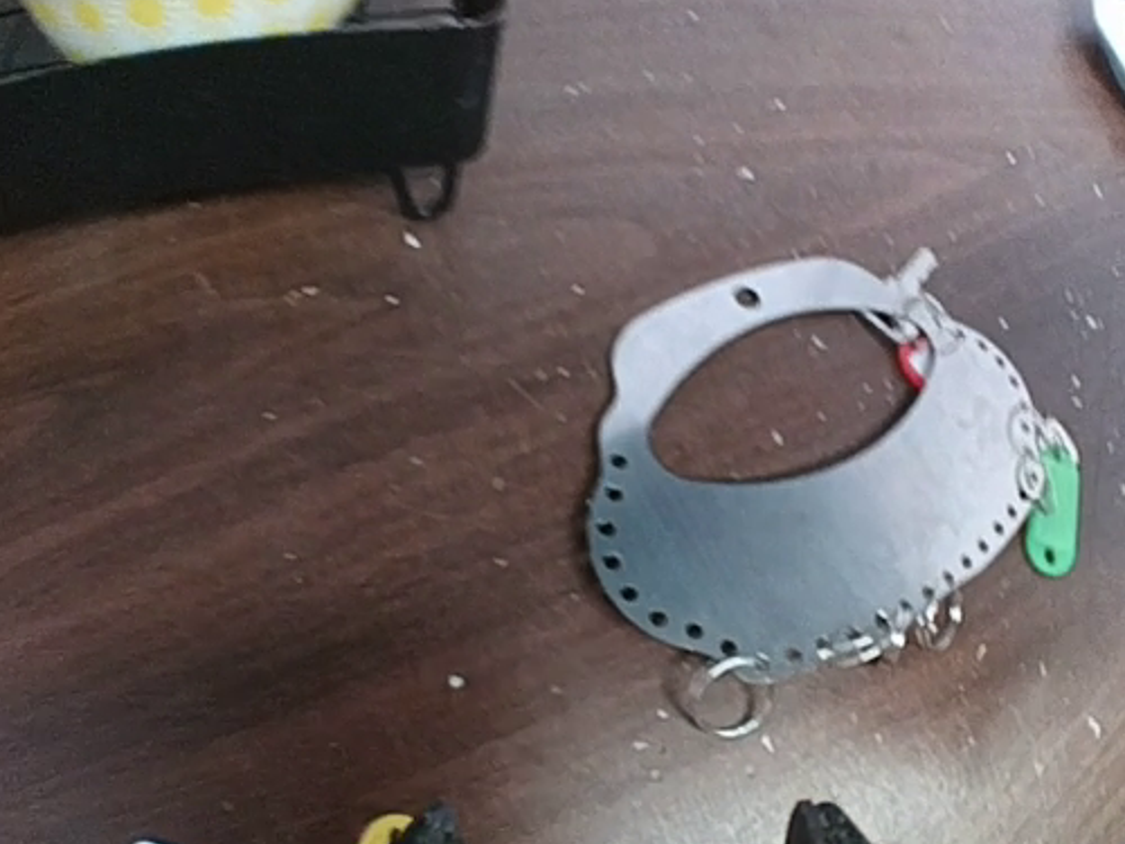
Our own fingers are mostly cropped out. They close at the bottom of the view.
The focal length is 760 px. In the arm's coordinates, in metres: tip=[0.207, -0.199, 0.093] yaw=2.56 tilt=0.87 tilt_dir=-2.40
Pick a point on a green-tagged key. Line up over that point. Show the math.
Green-tagged key: at (1049, 539)
Where the gripper would land: (536, 800)
Gap right in the picture ≈ 0.177 m
Gap up in the picture ≈ 0.075 m
Picture right, in the arm's axes = (cos(yaw), sin(yaw)) = (cos(2.56), sin(2.56)) = (-0.836, 0.549)
Picture up, in the arm's axes = (-sin(yaw), cos(yaw)) = (-0.549, -0.836)
Move = gap right × picture right + gap up × picture up = 0.177 × (-0.836, 0.549) + 0.075 × (-0.549, -0.836) = (-0.189, 0.034) m
New position = tip + move = (0.207, -0.199) + (-0.189, 0.034) = (0.018, -0.165) m
Distance to move = √((-0.189)² + 0.034²) = 0.192 m
Lined up to begin with (within 0.02 m)? 0.192 ≥ 0.02, so no
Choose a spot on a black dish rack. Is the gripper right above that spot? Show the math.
Black dish rack: at (14, 140)
Where the gripper would land: (536, 800)
Gap right in the picture ≈ -0.149 m
Gap up in the picture ≈ 0.133 m
Picture right, in the arm's axes = (cos(yaw), sin(yaw)) = (cos(2.56), sin(2.56)) = (-0.836, 0.549)
Picture up, in the arm's axes = (-sin(yaw), cos(yaw)) = (-0.549, -0.836)
Move = gap right × picture right + gap up × picture up = -0.149 × (-0.836, 0.549) + 0.133 × (-0.549, -0.836) = (0.052, -0.193) m
New position = tip + move = (0.207, -0.199) + (0.052, -0.193) = (0.259, -0.392) m
Distance to move = √(0.052² + (-0.193)²) = 0.200 m
Lined up (within 0.02 m)? 0.200 ≥ 0.02, so no
